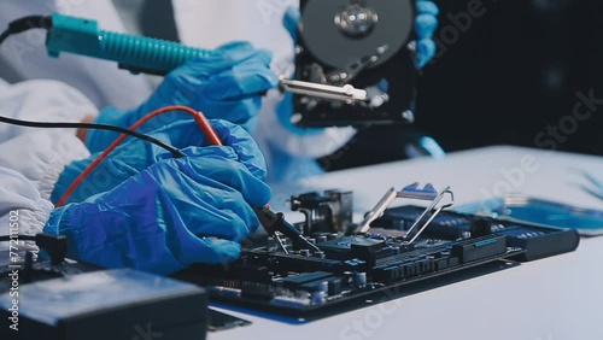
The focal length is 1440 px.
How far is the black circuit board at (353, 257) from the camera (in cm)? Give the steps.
Edge pixels: (208, 295), (575, 231)
True span: about 22.8 cm
Span in pixels = sqrt((575 - 208)^2 + (295 - 231)^2) = 373 px
Distance from the camera = focal length * true span / span in pixels = 1440 * 22.8 / 373 = 88.0 cm
